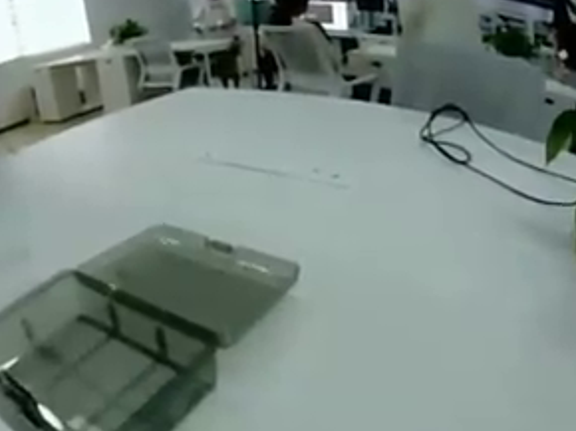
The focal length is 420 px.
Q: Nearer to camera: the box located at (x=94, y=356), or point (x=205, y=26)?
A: The box located at (x=94, y=356)
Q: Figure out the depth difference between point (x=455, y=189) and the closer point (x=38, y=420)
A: 42.2 cm
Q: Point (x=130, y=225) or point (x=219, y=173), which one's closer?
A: Point (x=130, y=225)
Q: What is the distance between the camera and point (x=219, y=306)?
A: 31.4 cm
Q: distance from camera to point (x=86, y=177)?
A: 64.2 cm
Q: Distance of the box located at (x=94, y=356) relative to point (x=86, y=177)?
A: 43.7 cm
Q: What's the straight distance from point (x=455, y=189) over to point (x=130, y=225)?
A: 47.0 cm
